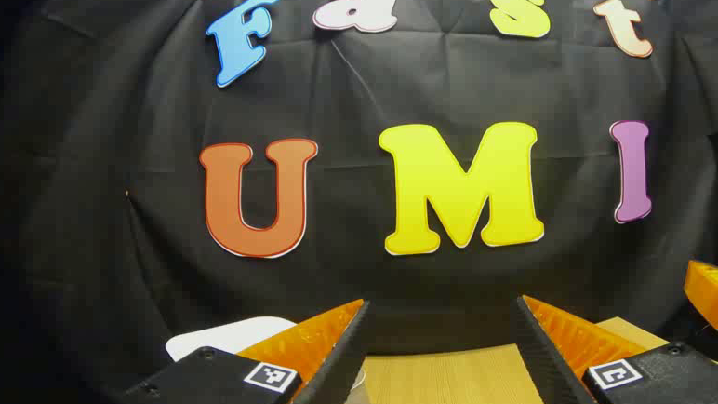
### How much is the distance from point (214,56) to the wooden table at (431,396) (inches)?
It's about 42.9 inches.

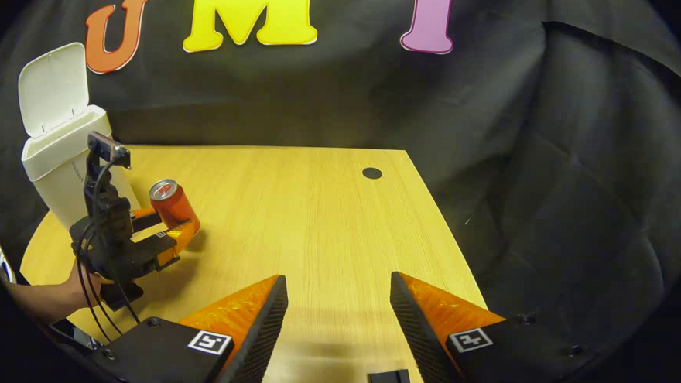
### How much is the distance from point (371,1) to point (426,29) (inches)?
It's about 6.2 inches.

